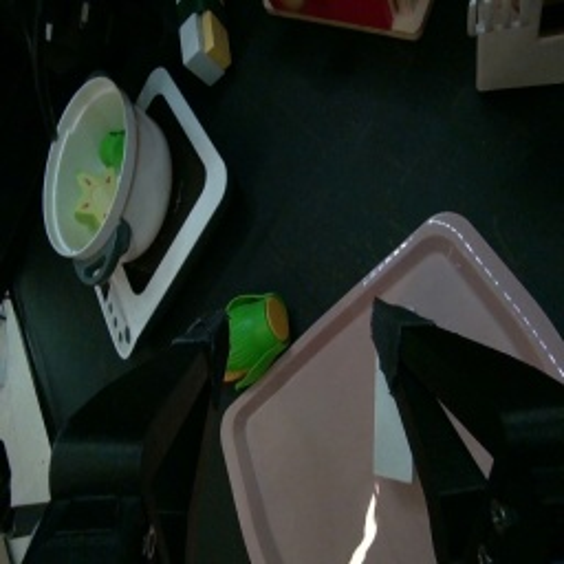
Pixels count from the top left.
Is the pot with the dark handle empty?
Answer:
No, it isn't empty.
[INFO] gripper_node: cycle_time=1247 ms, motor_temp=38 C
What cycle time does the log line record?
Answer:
The log line records a cycle time of 1247 ms.
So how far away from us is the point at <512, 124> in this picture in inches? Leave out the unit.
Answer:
7.7
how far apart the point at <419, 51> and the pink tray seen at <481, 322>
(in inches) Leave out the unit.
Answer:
5.6
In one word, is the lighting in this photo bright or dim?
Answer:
Dim
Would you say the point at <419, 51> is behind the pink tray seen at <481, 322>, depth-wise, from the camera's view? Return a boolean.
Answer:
True
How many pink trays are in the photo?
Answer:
There is one pink tray.
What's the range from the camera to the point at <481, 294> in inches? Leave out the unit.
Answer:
7.5
